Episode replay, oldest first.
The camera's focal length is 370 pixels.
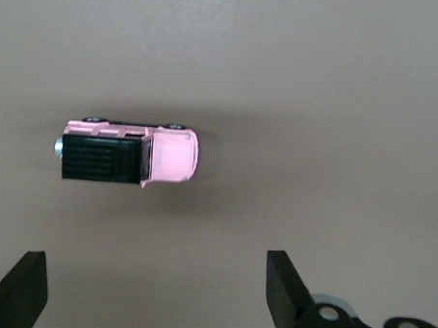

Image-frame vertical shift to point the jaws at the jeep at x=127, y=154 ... Up.
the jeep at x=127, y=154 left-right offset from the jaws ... Left by 1.5 in.
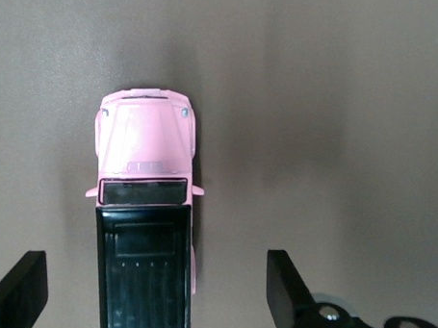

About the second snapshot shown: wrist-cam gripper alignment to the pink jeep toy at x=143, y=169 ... Left by 0.3 in; up by 1.4 in.
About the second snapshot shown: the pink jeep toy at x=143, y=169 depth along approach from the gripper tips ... 0.6 in.
